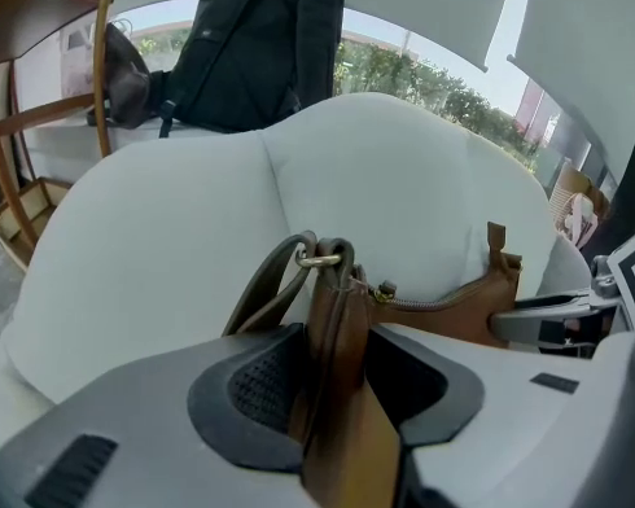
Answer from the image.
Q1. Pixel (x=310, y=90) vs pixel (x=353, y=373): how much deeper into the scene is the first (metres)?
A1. roughly 0.190 m

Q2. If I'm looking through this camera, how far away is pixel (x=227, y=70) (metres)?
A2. roughly 0.247 m

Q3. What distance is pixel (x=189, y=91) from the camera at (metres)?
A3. roughly 0.256 m

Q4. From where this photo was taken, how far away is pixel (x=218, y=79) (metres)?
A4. roughly 0.254 m

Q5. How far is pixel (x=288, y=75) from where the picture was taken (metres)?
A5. roughly 0.265 m

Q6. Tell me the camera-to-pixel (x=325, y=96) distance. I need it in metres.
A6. roughly 0.304 m

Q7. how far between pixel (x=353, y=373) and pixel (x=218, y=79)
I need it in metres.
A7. roughly 0.452 m

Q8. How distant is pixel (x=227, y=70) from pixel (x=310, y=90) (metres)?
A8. roughly 0.159 m

